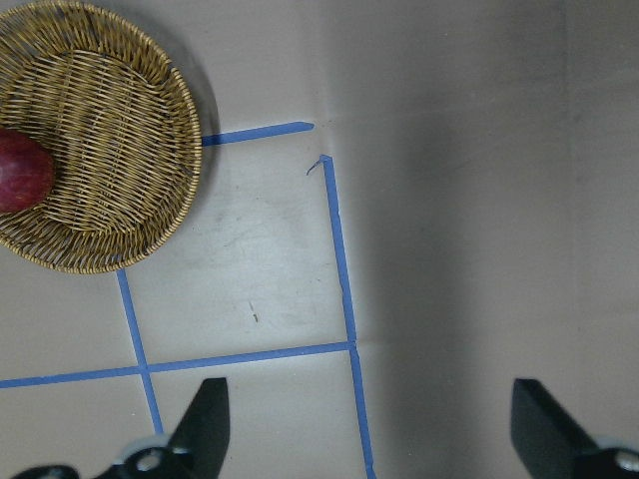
Tell which is farther away: the spot at pixel (581, 106) or the spot at pixel (502, 454). Answer in a sentence. Answer: Of the pair the spot at pixel (581, 106) and the spot at pixel (502, 454), the one farther out is the spot at pixel (502, 454).
Measure the straight-line distance from the spot at pixel (456, 321) to the spot at pixel (95, 64). Answer in a sentence. Answer: Going straight from the spot at pixel (456, 321) to the spot at pixel (95, 64) covers 447 millimetres.
Could you tell me how far apart the spot at pixel (183, 247) and the spot at pixel (581, 106) really are? Answer in a sentence. Answer: Taking depth into account, the spot at pixel (183, 247) and the spot at pixel (581, 106) are 423 millimetres apart.
What's the depth to the spot at pixel (367, 18)? Answer in a sentence. Answer: From where the picture was taken, the spot at pixel (367, 18) is about 437 millimetres away.
What depth would a depth sensor at the camera report for the spot at pixel (456, 321)? Answer in a sentence. Answer: Measured from the camera, the spot at pixel (456, 321) is 491 millimetres away.
How far away from the viewer does the spot at pixel (261, 376) sit? Answer in a sentence. Answer: The estimated depth of the spot at pixel (261, 376) from the camera is 513 millimetres.
How much is the distance from the spot at pixel (367, 18) to the spot at pixel (502, 454)? Answer in a sentence. Answer: From the spot at pixel (367, 18) to the spot at pixel (502, 454) it is 487 millimetres.
Could you estimate how far the spot at pixel (95, 64) is from the camera? Answer in a sentence. Answer: Along the camera's viewing axis, the spot at pixel (95, 64) is 447 millimetres out.
